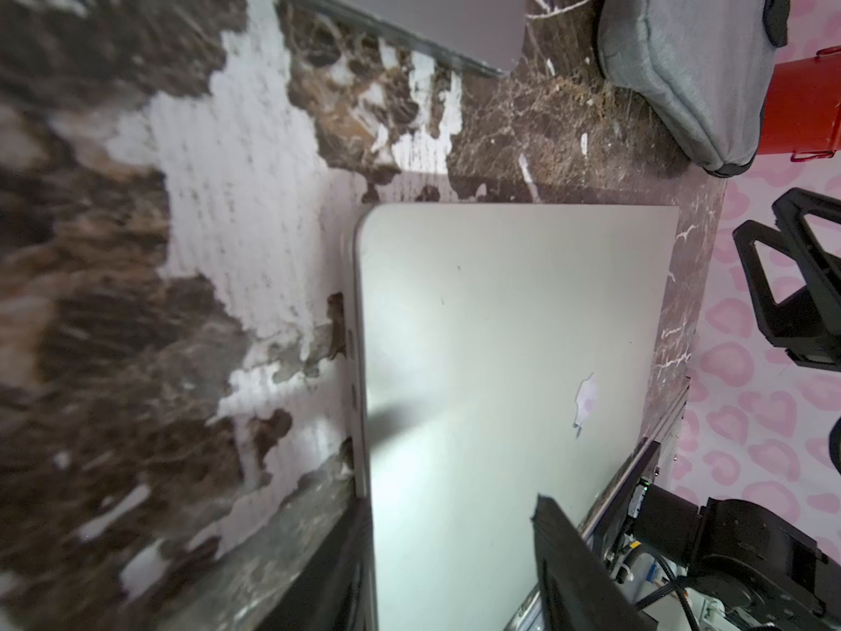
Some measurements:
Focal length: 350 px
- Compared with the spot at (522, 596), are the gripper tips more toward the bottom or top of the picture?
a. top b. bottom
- a.
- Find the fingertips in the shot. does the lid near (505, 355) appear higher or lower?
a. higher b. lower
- a.
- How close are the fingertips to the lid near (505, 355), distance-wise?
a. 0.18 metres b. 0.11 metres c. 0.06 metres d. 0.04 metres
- c.
